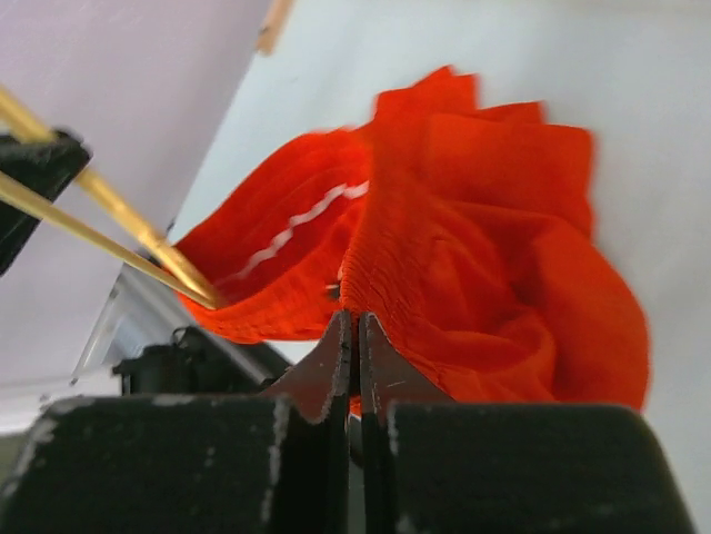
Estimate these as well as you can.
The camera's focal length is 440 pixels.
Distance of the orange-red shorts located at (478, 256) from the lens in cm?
37.9
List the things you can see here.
An orange-red cloth item, a white surface, dark gripper jaws, two gold-coloured rods with a black part, and some blurry dark equipment.
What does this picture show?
It shows a dark gripper at a crumpled orange-red fabric item on a white surface, with gold-coloured rods touching or nearly touching the fabric's left side.
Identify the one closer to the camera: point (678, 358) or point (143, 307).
point (678, 358)
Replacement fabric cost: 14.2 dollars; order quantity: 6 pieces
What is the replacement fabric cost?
The replacement fabric cost is 14.2 dollars.
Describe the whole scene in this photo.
A bright orange-red piece of clothing or cloth lies bunched up on a white surface, with dark gripper jaws in front of it at the bottom of the view. On the left, two gold-coloured rods joined to a black part reach toward the edge of the fabric. The background is pale, with some blurry grey and black equipment at the lower left.
